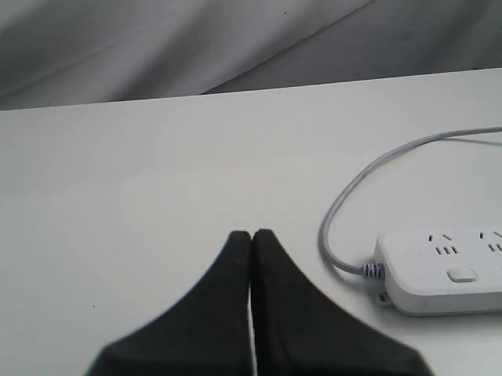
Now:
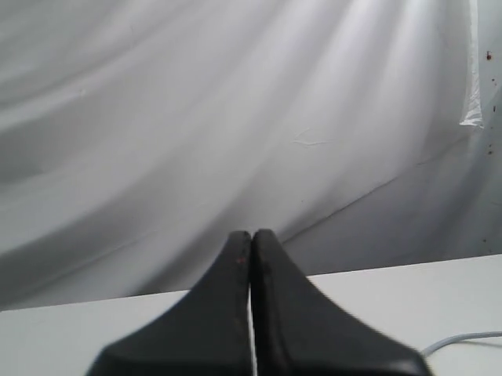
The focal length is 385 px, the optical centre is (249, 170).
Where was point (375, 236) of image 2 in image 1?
[362, 60]
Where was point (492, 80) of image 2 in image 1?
out of view
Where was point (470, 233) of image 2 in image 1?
[463, 61]
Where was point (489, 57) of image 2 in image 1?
out of view
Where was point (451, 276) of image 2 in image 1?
[443, 86]
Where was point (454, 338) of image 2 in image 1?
[437, 135]
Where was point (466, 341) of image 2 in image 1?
[452, 139]
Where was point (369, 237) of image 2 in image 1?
[356, 61]
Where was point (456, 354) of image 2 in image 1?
[441, 150]
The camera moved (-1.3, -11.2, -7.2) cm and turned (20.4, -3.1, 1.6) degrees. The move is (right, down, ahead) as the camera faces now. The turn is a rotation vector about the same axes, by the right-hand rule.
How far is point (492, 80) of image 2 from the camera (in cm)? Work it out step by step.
Same point in image 1: out of view, so can't triangulate
Depth by eye ≈ 98.6 cm
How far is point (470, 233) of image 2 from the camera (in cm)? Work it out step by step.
Same point in image 1: (463, 61)
Lens distortion: small
Without the rotation = (463, 61) rotated by (-20.4, 3.1, -1.6) degrees = (481, 194)
Disparity in y = 194 - 233 = -39 px
Pixels from centre = 194 - 170 = 24 px
Depth = (focal length * move down - pixels from centre * move ahead) / disparity = (385 * (-11.2) - 24 * (-7.2)) / (-39) = (-4312 - (-172.8)) / (-39) = -4139.2 / (-39) = 106.1 cm
